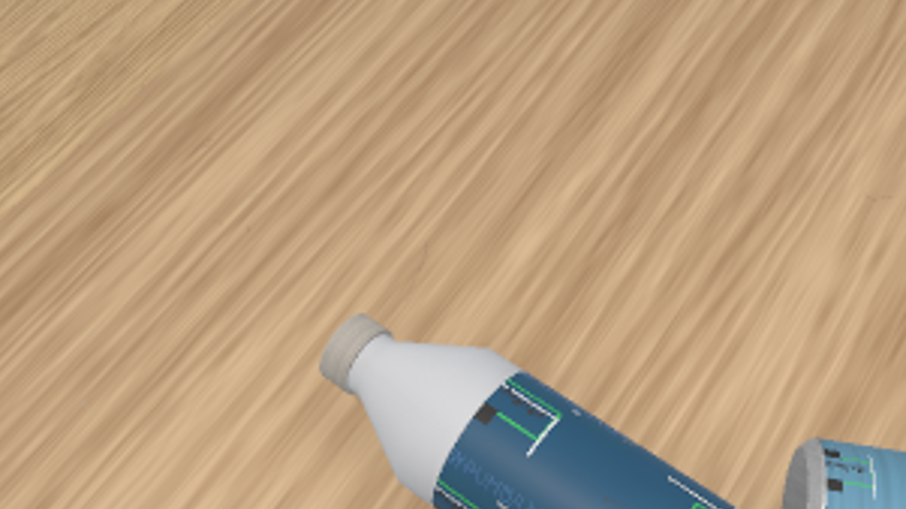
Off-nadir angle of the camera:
32°
